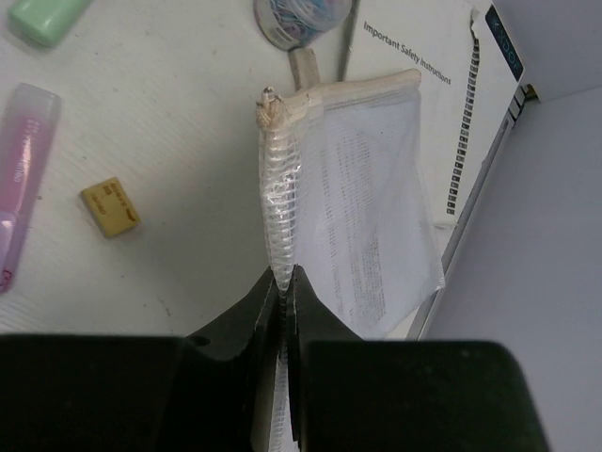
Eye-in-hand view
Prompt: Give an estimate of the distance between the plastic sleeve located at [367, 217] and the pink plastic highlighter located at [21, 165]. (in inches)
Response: As the crow flies, the plastic sleeve to the pink plastic highlighter is 9.4 inches.

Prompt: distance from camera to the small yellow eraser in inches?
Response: The estimated depth of the small yellow eraser from the camera is 8.8 inches.

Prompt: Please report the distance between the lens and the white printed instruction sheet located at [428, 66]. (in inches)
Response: The estimated depth of the white printed instruction sheet from the camera is 15.2 inches.

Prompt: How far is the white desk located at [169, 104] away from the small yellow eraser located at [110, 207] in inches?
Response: distance from the white desk to the small yellow eraser is roughly 3.4 inches

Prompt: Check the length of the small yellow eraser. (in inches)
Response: At its longest, the small yellow eraser measures roughly 1.3 inches.

